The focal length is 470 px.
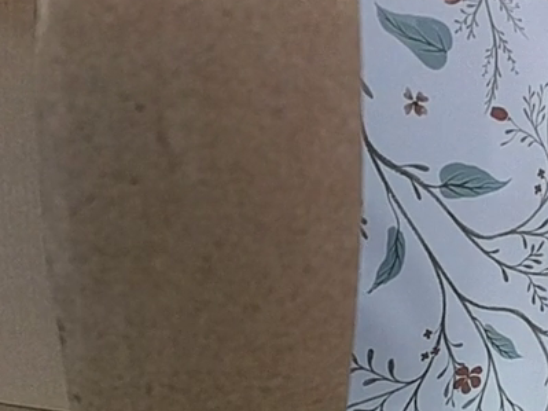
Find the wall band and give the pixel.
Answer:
(187, 208)

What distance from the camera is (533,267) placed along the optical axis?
0.188m

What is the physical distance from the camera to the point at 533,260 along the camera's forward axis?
0.615 ft

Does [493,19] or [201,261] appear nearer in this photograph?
[201,261]

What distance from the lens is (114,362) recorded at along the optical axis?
0.042 metres

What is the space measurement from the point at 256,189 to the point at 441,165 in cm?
15.4

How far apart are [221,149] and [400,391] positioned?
188 mm

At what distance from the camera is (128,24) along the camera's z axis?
0.122 ft

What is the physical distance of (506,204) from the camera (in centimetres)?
18.2

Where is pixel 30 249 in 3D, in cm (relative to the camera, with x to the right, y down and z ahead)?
(-9.9, 1.8, 17.3)

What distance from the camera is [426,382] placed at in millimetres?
195

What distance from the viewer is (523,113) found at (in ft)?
0.578

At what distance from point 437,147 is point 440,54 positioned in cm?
3.7

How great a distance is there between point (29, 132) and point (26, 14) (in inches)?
1.89

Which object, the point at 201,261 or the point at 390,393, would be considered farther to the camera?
the point at 390,393

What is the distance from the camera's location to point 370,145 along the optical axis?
175 millimetres

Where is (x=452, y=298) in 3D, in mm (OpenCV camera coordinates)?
(77, 39, 188)

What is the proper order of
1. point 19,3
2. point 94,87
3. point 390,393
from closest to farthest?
point 94,87 < point 19,3 < point 390,393
